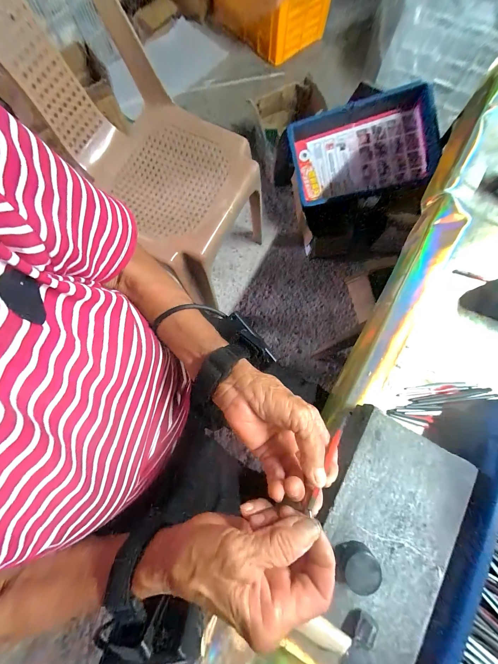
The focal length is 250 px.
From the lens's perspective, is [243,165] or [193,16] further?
[193,16]

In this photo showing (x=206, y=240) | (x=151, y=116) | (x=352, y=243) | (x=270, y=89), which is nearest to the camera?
(x=206, y=240)

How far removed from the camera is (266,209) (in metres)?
1.033

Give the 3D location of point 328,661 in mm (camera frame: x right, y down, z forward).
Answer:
(94, 393, 302)

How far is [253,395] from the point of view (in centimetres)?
21.0

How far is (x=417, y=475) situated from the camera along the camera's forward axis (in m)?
0.295

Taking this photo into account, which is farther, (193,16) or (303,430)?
(193,16)

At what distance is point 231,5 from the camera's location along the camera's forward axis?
1.126 m

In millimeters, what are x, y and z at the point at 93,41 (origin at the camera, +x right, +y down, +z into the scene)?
(-608, -1137, 993)

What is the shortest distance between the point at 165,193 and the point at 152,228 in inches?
4.20

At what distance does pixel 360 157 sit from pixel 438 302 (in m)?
0.694

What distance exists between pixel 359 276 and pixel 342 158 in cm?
39.3

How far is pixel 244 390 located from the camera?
8.42 inches

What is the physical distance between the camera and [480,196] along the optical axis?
44.1cm

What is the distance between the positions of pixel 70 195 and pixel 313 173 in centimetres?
85.4

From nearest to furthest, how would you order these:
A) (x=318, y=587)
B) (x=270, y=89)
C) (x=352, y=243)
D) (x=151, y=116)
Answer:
(x=318, y=587), (x=151, y=116), (x=352, y=243), (x=270, y=89)

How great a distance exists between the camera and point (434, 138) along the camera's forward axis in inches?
30.51

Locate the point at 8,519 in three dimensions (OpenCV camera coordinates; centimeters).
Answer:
(-15.5, 12.1, 16.4)

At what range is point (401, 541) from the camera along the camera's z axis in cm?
28.0

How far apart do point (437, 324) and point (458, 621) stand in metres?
0.349

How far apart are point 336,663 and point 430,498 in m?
0.228

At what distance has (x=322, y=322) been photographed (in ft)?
3.124

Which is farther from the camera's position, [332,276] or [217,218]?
[332,276]
